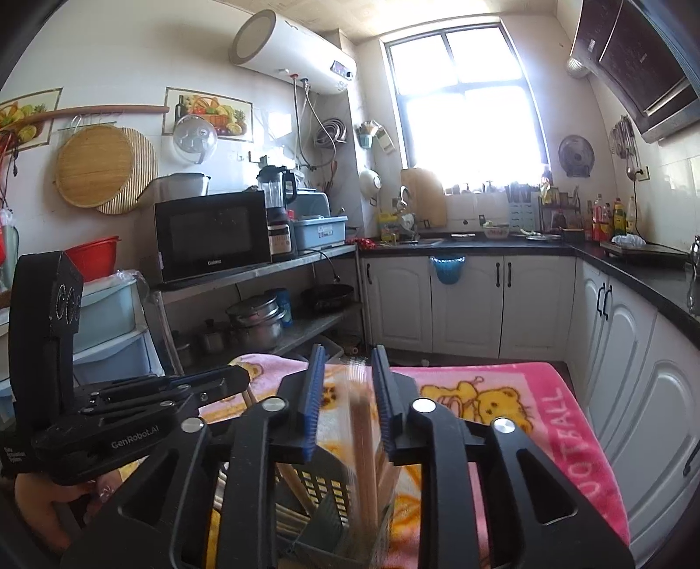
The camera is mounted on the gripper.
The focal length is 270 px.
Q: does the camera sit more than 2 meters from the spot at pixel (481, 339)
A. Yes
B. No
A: B
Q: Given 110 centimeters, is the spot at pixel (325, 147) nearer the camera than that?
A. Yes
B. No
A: B
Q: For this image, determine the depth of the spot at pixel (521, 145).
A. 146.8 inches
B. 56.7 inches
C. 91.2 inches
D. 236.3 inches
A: B
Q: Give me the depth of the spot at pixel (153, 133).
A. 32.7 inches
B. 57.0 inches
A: A
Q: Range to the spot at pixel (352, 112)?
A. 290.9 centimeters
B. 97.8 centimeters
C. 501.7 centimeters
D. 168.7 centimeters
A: D
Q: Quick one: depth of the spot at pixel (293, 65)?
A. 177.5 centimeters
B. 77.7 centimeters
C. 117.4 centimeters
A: C
